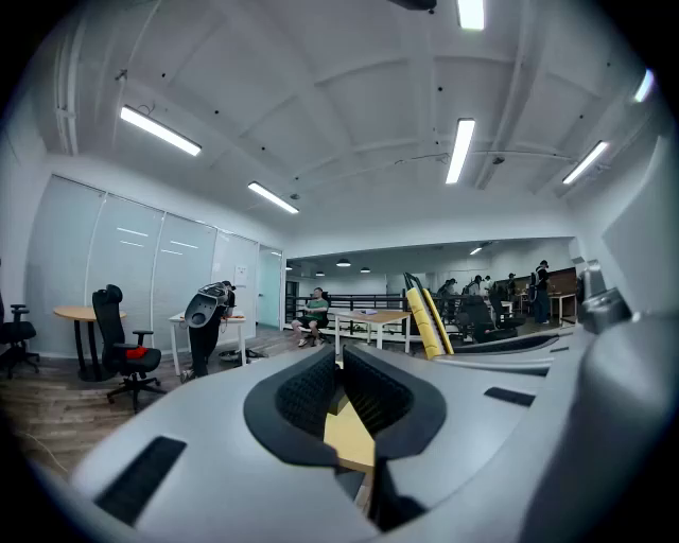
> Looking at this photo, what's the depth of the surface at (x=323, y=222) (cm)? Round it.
roughly 418 cm
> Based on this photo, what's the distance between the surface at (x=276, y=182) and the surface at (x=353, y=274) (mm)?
roughly 3865 mm
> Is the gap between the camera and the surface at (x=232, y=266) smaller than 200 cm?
no
